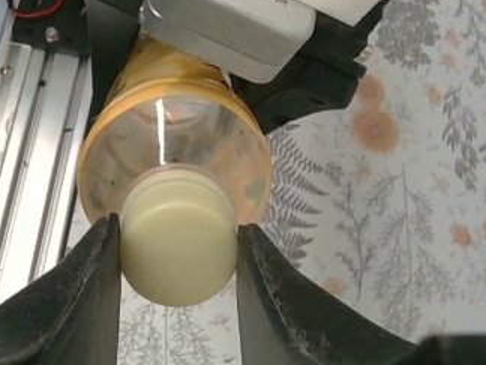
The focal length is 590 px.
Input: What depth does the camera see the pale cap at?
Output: Approximately 14.2 cm.
